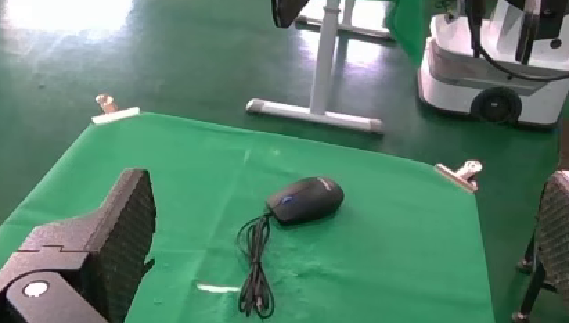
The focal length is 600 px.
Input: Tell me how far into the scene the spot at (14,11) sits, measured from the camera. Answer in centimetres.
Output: 293 centimetres, roughly.
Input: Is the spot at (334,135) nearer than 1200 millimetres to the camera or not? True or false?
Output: False
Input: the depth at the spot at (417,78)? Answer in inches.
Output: Close to 109 inches.
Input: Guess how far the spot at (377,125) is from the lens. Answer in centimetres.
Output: Roughly 234 centimetres from the viewpoint.
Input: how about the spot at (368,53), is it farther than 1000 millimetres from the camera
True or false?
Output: True
